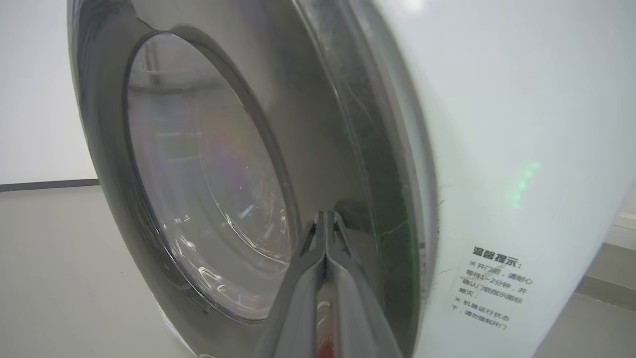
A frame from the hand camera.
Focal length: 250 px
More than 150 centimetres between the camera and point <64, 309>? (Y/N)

N

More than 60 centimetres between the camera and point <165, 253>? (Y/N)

N

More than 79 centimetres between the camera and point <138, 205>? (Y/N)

N

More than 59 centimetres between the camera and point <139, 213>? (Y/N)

N

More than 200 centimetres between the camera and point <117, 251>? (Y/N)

N

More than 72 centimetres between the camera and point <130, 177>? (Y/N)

N

